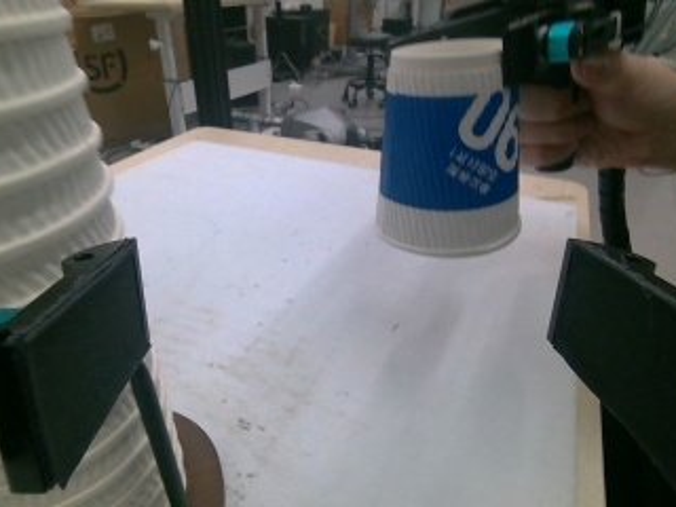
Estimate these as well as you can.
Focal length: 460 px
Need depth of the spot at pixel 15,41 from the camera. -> 0.092 meters
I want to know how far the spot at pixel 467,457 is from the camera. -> 0.238 meters
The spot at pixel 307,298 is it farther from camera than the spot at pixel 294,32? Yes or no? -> no
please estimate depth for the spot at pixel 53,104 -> 0.102 meters
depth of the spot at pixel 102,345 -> 0.073 meters
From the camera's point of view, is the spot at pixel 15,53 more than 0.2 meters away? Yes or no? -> no
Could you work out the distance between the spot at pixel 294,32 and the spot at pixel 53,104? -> 4.015 meters
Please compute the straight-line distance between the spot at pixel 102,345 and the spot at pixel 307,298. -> 0.273 meters
